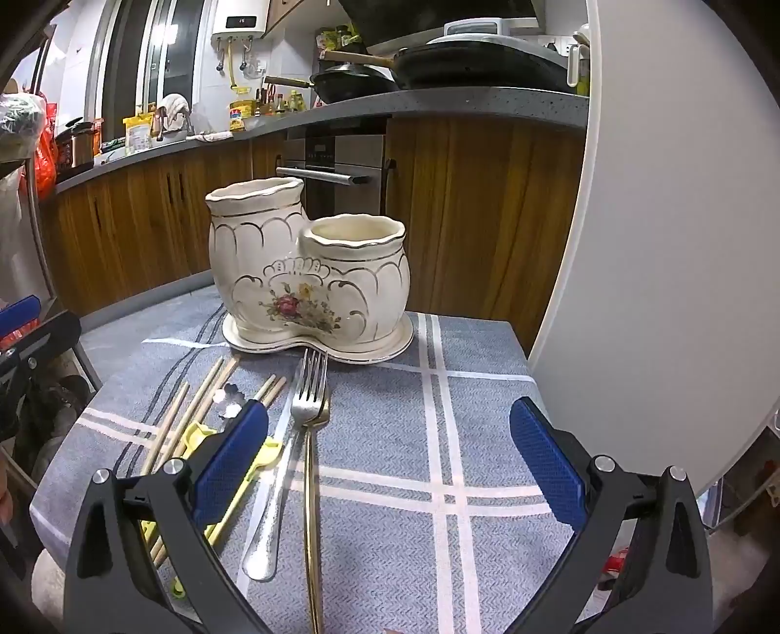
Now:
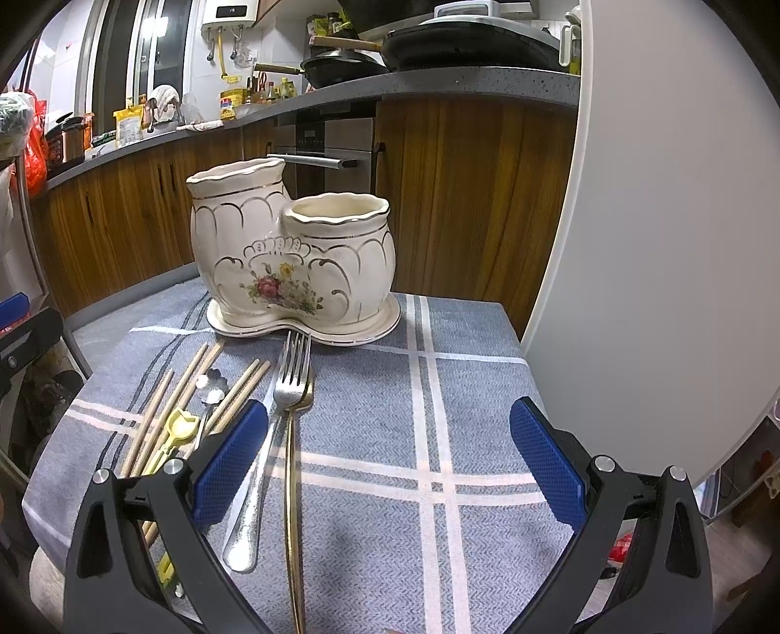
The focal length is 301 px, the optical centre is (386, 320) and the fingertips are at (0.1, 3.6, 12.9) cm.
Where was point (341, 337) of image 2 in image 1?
[358, 355]
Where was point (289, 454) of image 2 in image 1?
[308, 468]
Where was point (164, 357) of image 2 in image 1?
[179, 369]
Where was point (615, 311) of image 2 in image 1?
[621, 327]
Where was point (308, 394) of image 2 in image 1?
[325, 410]
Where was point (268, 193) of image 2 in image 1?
[287, 214]
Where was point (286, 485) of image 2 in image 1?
[306, 497]
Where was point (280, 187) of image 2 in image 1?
[298, 207]
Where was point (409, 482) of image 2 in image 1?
[423, 494]
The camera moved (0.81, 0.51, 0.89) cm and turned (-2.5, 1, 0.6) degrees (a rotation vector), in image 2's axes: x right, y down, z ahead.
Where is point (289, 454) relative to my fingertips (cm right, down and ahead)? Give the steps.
Same point in image 1: (308, 468)
Lens distortion: too large to triangulate
Depth ≈ 17.3 cm
Right of the camera ≈ -6.3 cm
Down from the camera ≈ 8.7 cm
Offset = (right, down, depth) − fingertips = (-6.3, 8.7, 17.3) − (0.1, 3.6, 12.9) = (-6.4, 5.1, 4.4) cm
Between the fingers? no
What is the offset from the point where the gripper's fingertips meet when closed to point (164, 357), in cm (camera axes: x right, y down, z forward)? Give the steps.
Same point in image 1: (179, 369)
Lens distortion: too large to triangulate
Depth ≈ 23.0 cm
Right of the camera ≈ -21.6 cm
Down from the camera ≈ 3.6 cm
Offset = (right, down, depth) − fingertips = (-21.6, 3.6, 23.0) − (0.1, 3.6, 12.9) = (-21.7, 0.0, 10.1) cm
Between the fingers? no
